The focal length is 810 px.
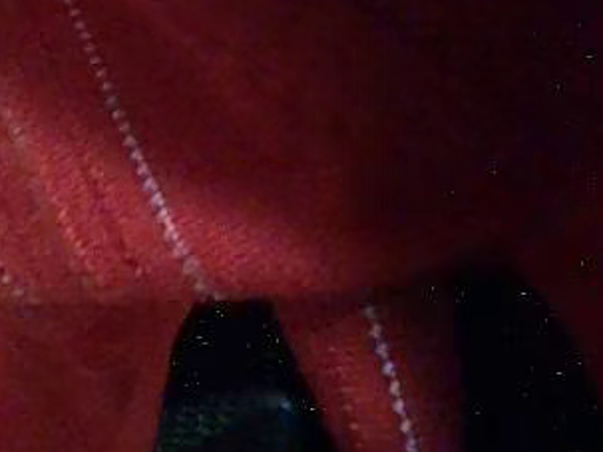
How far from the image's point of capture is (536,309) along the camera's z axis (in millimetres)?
72

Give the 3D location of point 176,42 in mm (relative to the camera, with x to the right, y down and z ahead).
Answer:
(-11, -16, 71)

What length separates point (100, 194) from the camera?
7.5 cm

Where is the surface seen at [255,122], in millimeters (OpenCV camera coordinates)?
(-4, -9, 69)

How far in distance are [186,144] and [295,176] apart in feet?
0.033

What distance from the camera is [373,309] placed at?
72 mm

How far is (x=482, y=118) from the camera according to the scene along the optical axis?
0.073 meters

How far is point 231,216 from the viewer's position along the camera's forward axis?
0.070 m

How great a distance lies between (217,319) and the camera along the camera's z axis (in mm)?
69

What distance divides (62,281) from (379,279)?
3.2cm

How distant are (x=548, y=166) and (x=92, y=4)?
0.046 m

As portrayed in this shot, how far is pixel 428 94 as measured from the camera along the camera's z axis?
71 mm

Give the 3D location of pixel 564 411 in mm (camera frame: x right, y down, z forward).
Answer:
(21, 15, 68)

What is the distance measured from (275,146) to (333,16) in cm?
1.2

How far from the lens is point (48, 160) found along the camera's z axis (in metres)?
0.078

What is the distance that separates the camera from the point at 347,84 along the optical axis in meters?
0.069
